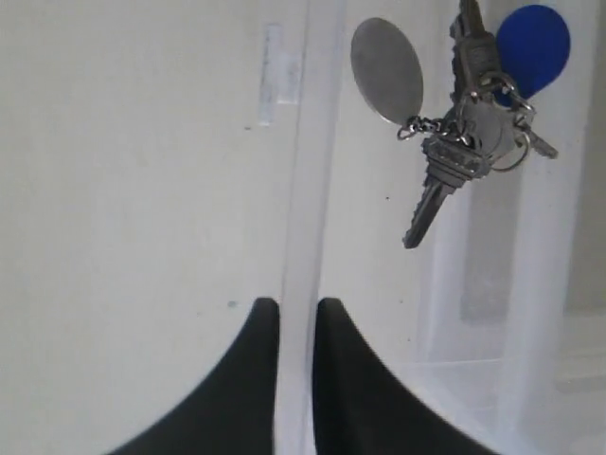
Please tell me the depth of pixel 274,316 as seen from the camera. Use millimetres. In this image, the depth of pixel 274,316 is roughly 106 millimetres.
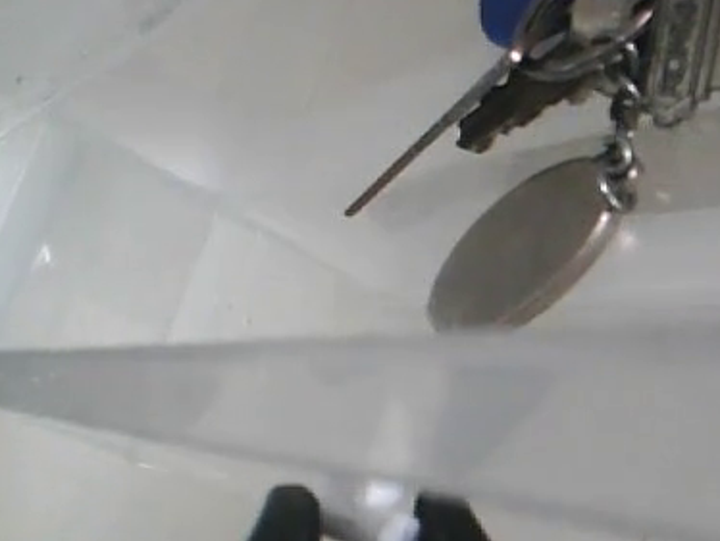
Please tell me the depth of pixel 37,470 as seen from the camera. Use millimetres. In this image, the depth of pixel 37,470 is roughly 543 millimetres.
